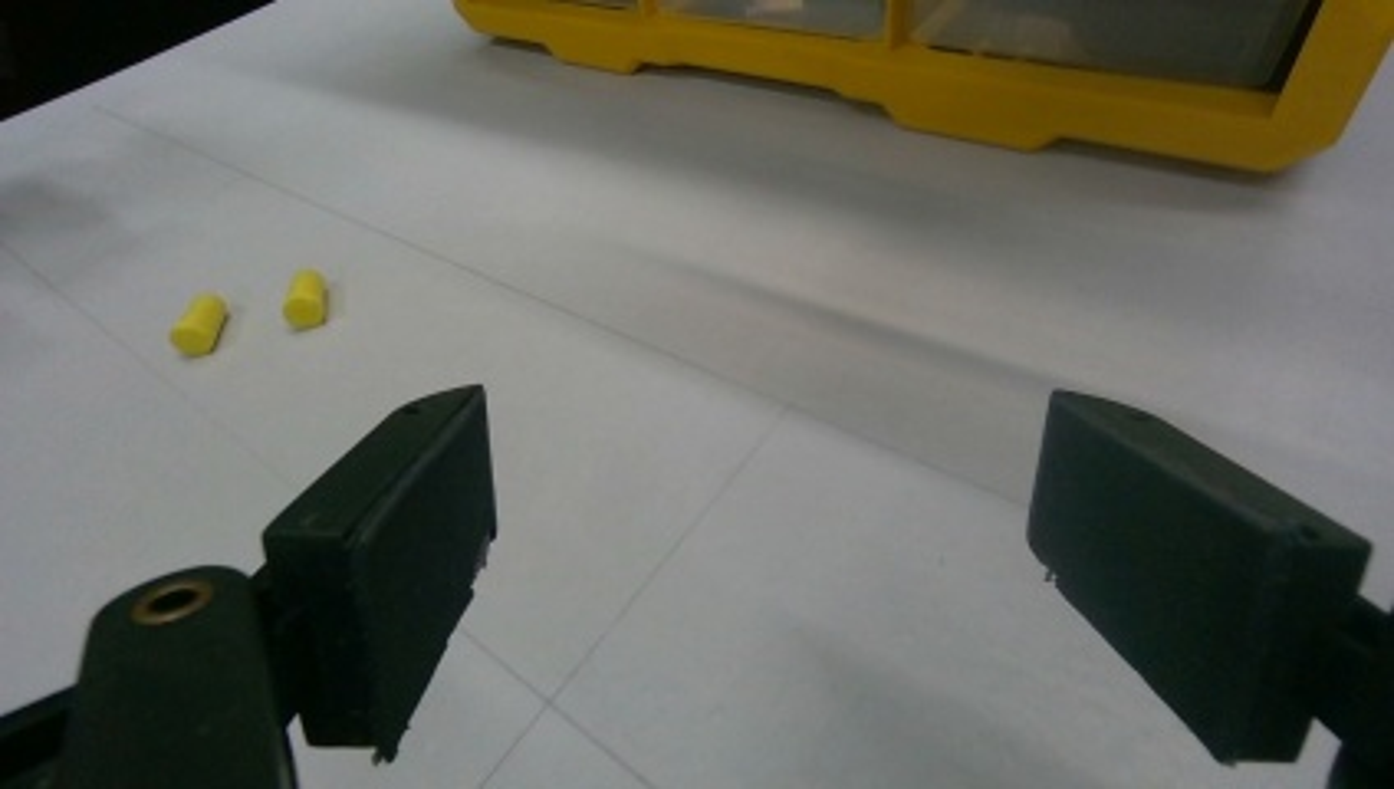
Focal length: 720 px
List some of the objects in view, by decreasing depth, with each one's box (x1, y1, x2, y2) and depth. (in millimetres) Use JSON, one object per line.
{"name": "yellow foam earplug", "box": [283, 270, 329, 329], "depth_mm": 243}
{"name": "yellow foam earplug", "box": [171, 293, 227, 358], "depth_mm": 240}
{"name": "yellow plastic organizer case", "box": [454, 0, 1394, 171], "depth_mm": 211}

